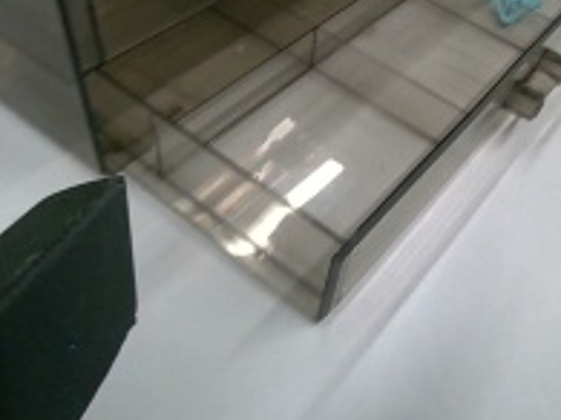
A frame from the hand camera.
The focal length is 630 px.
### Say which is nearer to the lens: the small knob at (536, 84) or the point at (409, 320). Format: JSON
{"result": "point at (409, 320)"}

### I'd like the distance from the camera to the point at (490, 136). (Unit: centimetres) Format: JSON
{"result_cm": 21.4}

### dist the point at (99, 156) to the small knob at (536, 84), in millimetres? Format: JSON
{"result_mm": 144}

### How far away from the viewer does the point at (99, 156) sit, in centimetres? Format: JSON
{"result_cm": 18.6}

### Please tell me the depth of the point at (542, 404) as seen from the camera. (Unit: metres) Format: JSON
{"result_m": 0.155}

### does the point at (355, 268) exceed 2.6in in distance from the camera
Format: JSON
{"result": true}

